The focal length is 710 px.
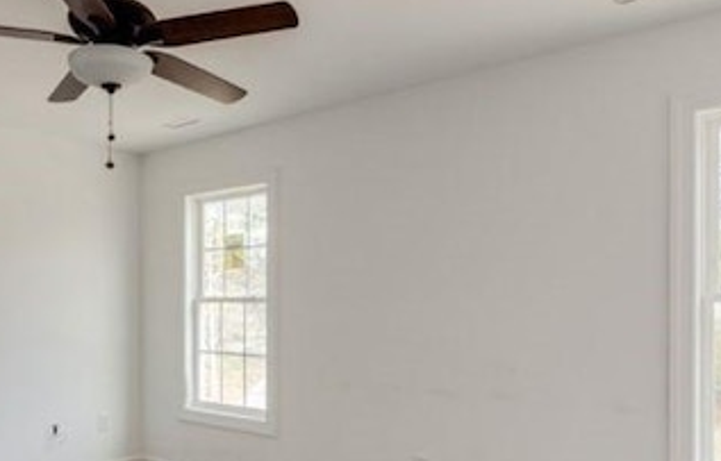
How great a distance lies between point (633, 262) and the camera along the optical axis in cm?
312

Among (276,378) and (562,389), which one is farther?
(276,378)

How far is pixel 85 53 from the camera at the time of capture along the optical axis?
7.00 ft

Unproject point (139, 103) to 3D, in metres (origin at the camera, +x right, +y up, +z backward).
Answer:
(-1.21, 0.70, -3.77)

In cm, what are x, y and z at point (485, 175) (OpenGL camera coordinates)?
(56, 25, -356)

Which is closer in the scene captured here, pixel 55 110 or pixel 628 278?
pixel 628 278

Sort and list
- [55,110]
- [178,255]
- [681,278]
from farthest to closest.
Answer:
[178,255], [55,110], [681,278]

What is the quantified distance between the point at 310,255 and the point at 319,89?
943 mm

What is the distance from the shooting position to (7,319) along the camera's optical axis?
4.03 meters

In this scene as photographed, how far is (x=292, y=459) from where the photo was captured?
4.08 metres

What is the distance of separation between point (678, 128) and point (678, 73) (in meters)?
0.21

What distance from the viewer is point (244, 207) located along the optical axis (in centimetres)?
461

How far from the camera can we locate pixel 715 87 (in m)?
2.90

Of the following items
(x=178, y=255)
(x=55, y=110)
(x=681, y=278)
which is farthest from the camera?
(x=178, y=255)

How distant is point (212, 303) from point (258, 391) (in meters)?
0.70

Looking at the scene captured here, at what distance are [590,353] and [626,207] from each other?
62 cm

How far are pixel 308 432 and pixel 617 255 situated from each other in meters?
1.91

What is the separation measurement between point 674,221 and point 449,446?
1.42m

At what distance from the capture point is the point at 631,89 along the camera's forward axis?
10.3ft

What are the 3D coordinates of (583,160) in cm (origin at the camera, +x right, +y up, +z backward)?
(91, 29, -329)

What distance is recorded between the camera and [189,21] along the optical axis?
2123 mm

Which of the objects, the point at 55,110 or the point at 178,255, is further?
the point at 178,255

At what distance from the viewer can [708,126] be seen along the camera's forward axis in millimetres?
2949
